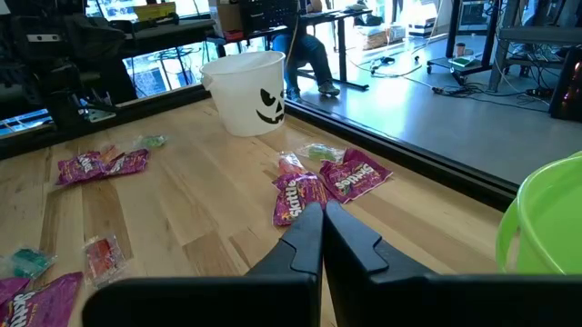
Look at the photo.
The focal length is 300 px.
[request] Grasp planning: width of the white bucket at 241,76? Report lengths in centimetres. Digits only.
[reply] 11.4
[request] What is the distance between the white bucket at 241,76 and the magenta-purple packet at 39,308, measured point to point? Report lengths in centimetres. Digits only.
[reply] 35.3
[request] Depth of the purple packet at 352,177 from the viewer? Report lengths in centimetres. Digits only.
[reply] 36.2
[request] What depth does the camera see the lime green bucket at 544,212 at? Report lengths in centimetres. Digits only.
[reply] 16.6
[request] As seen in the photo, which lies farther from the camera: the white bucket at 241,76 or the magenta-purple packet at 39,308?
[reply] white bucket
